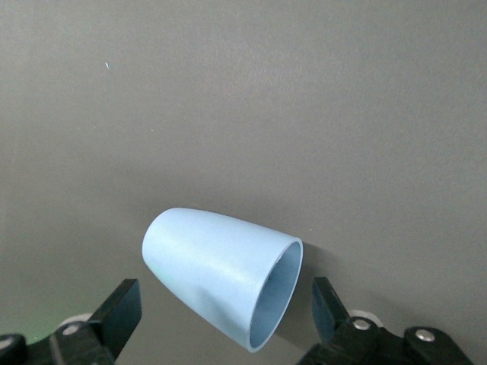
offset from gripper axis to the pale-blue cup = Right: 0.1 in and up: 0.6 in
